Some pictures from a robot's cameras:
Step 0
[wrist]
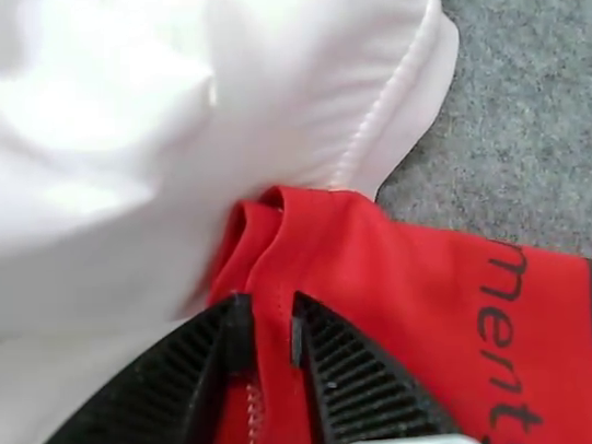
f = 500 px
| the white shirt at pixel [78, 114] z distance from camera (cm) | 7.0 |
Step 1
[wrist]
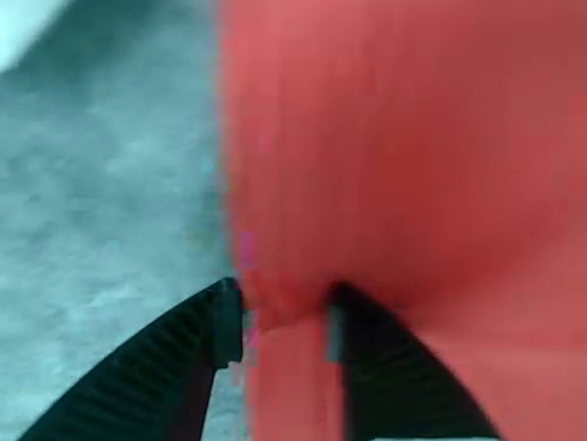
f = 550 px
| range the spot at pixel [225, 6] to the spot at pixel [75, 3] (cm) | 2.1 |
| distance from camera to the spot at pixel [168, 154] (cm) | 8.9 |
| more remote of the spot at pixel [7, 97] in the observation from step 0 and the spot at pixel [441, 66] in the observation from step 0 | spot at pixel [441, 66] in the observation from step 0 |
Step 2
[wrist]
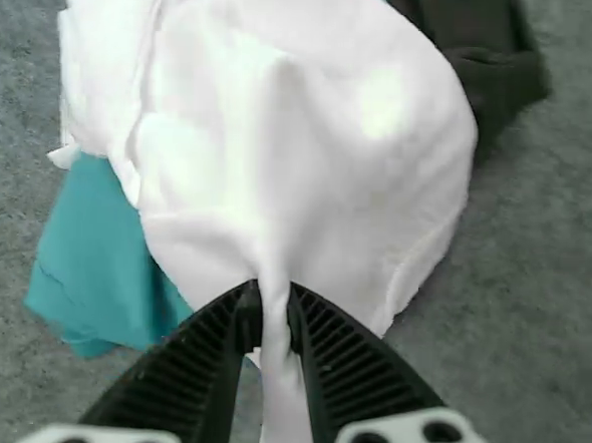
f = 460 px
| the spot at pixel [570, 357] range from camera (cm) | 25.8 |
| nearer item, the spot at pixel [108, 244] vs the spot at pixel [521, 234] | spot at pixel [108, 244] |
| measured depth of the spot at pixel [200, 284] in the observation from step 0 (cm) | 13.2 |
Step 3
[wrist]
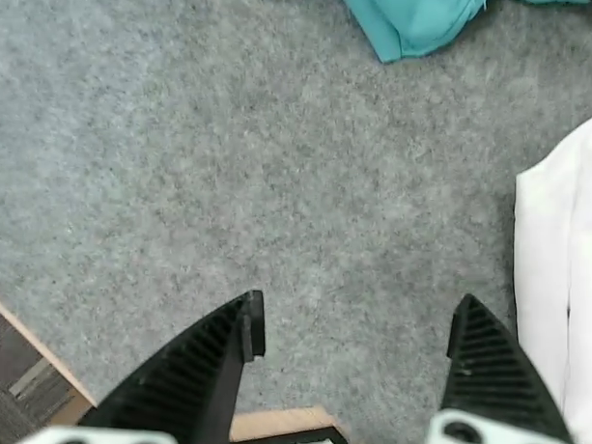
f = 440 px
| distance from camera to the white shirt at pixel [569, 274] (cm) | 19.9 |
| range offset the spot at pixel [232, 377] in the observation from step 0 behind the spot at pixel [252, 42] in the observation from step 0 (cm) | 2.2 |
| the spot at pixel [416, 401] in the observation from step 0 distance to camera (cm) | 8.9 |
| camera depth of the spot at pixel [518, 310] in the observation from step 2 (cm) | 25.7 |
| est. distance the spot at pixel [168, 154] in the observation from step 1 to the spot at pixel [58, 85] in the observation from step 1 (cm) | 1.9 |
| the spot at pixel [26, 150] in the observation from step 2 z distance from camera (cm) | 25.9 |
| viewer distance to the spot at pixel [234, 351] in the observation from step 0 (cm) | 11.8 |
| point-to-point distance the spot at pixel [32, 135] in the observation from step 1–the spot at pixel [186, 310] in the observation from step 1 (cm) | 4.4 |
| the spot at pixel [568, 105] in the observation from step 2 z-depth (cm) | 25.2 |
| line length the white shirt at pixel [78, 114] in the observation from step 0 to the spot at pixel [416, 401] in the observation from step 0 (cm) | 7.3 |
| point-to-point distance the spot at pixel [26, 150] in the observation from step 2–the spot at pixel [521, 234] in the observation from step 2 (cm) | 28.2 |
